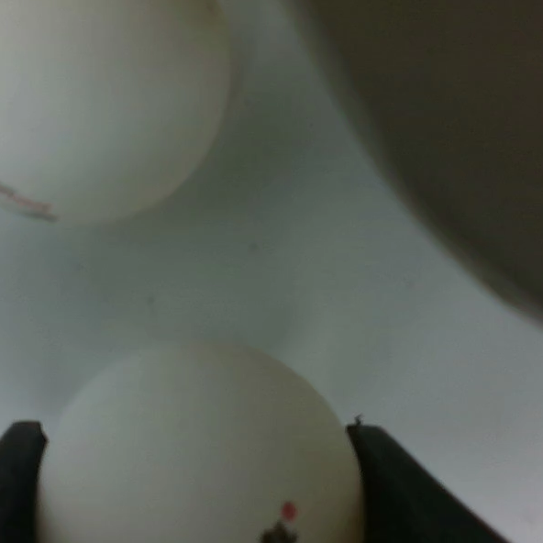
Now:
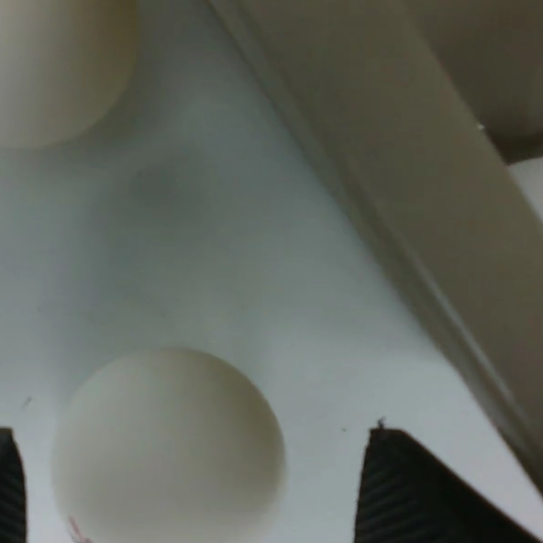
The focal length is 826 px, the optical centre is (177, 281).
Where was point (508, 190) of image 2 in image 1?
moved
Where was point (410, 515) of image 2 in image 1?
on the gripper
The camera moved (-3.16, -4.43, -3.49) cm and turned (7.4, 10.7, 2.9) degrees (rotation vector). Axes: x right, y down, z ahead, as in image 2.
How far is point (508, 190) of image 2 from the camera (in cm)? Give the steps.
Match in image 1: it moved, so can't triangulate
Depth ≈ 6.9 cm
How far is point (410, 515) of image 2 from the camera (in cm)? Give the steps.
Match in image 1: it moves with the camera, so can't triangulate
Depth ≈ 9.5 cm
